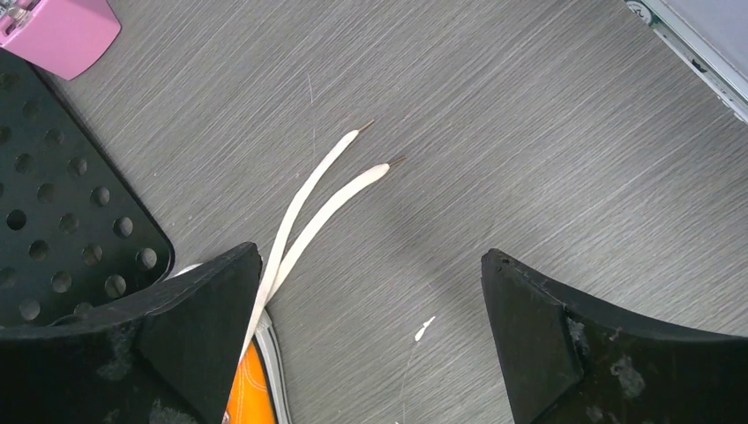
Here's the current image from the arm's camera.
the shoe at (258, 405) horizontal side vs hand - left
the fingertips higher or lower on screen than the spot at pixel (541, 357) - higher
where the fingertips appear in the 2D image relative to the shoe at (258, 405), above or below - above
